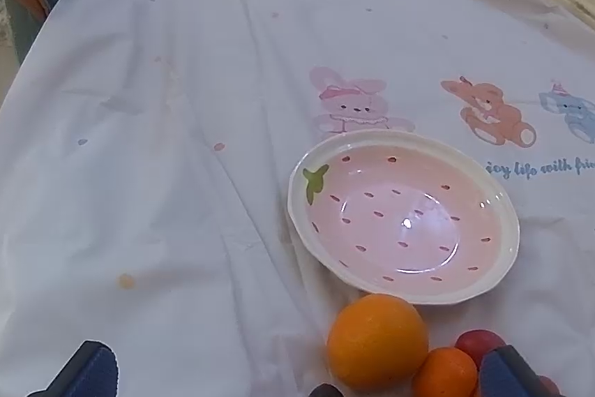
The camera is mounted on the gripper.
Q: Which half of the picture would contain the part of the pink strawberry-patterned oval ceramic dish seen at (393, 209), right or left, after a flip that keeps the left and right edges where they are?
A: Right
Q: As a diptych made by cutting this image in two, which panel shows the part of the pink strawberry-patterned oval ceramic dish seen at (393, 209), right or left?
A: Right
